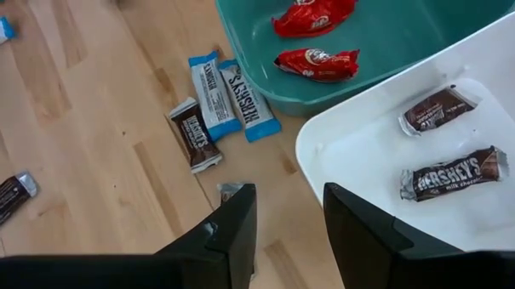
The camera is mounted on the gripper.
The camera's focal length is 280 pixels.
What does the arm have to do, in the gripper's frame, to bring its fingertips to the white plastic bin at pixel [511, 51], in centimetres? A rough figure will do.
Move 17 centimetres right, 5 centimetres up and 13 centimetres forward.
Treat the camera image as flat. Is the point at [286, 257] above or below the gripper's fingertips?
The point at [286, 257] appears below the gripper's fingertips in the camera image.
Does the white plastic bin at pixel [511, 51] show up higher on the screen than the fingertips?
Yes.
